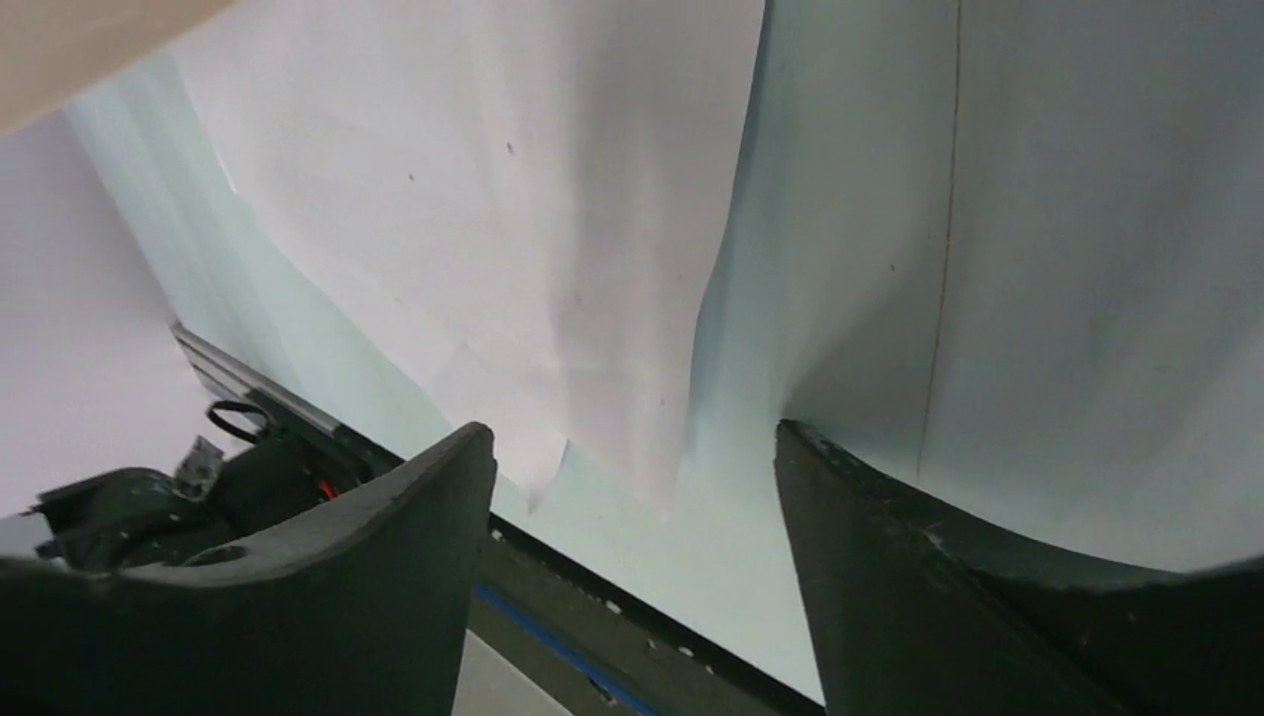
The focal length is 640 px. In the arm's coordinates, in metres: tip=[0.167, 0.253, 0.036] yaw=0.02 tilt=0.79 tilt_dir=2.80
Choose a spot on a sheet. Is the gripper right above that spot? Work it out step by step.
Sheet: pixel (476, 149)
Spot straight below the gripper: (690, 394)
Error right in the image ≈ -0.072 m
Error up in the image ≈ 0.046 m
Image right, in the arm's axes = (cos(yaw), sin(yaw)) = (cos(0.02), sin(0.02)) = (1.000, 0.020)
Image up, in the arm's axes = (-sin(yaw), cos(yaw)) = (-0.020, 1.000)
Move = error right · image right + error up · image up = -0.072 · (1.000, 0.020) + 0.046 · (-0.020, 1.000) = (-0.073, 0.045) m
Goal = tip + move = (0.167, 0.253) + (-0.073, 0.045) = (0.094, 0.298) m
Distance to move = √((-0.073)² + 0.045²) = 0.086 m
Lined up (within 0.02 m)? 0.086 ≥ 0.02, so no
